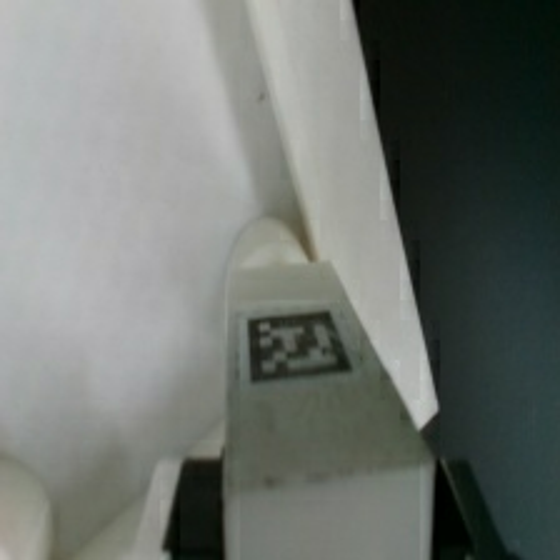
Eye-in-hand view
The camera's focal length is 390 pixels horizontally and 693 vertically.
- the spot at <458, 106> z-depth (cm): 15.4
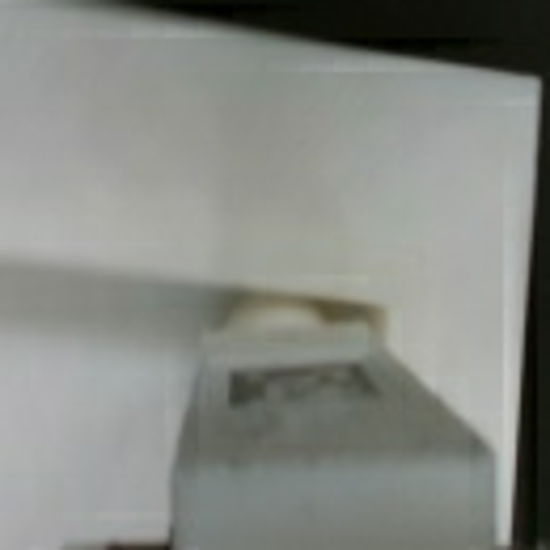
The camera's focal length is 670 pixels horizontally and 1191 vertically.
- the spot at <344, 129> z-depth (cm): 12.3
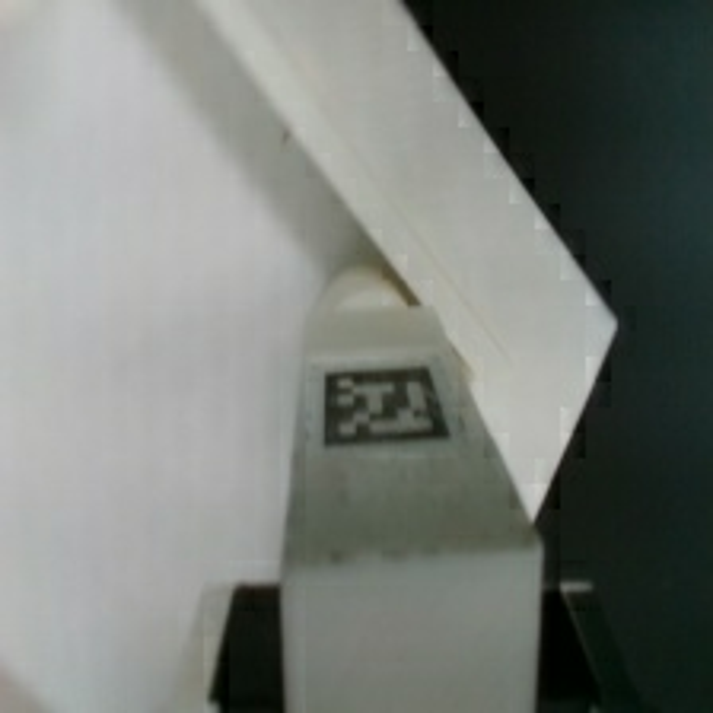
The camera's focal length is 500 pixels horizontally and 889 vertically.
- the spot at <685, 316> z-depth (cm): 15.6
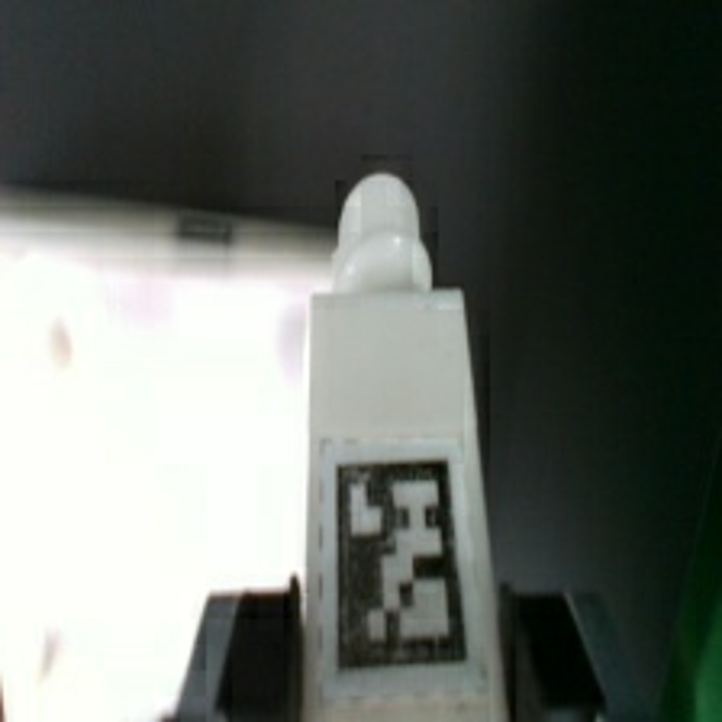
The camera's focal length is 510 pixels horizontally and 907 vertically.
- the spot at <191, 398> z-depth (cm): 22.6
